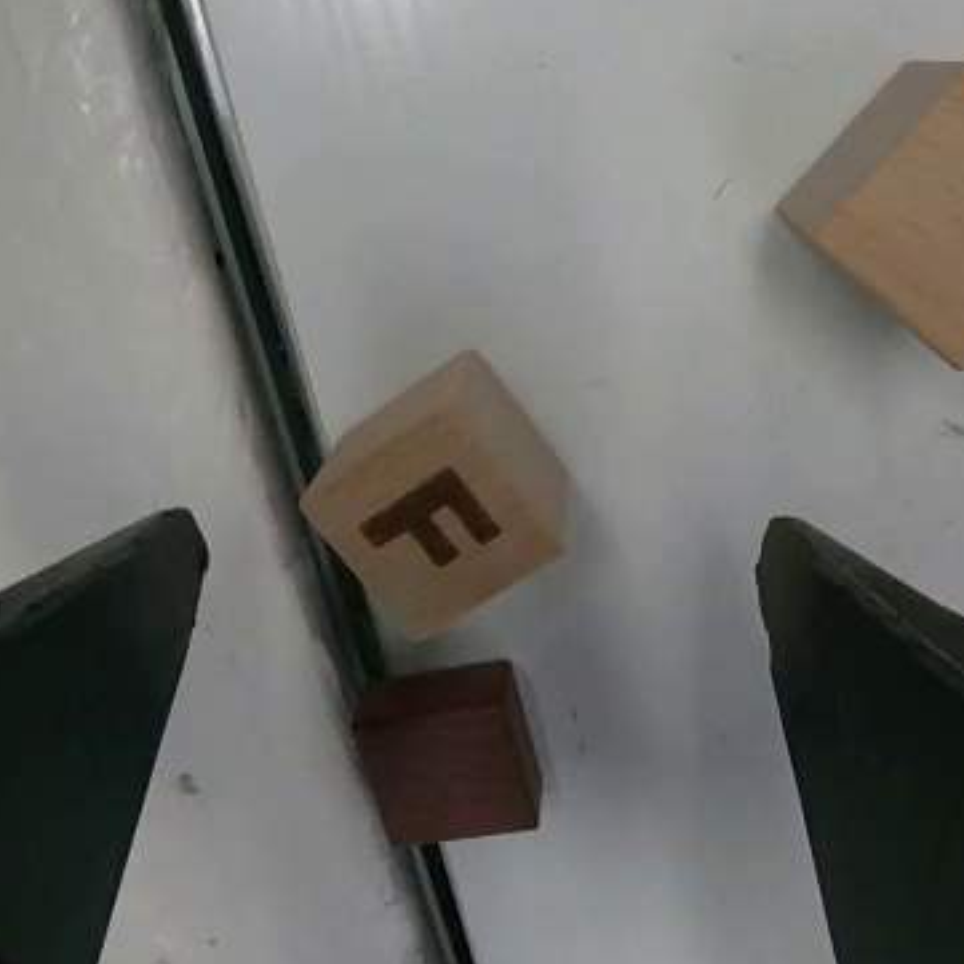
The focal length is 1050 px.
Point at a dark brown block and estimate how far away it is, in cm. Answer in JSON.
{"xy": [441, 735], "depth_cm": 19.3}
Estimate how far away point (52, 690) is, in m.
0.106
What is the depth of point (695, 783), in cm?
20.7
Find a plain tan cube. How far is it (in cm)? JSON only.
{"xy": [946, 198], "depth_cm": 13.7}
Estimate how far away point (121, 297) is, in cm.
17.9
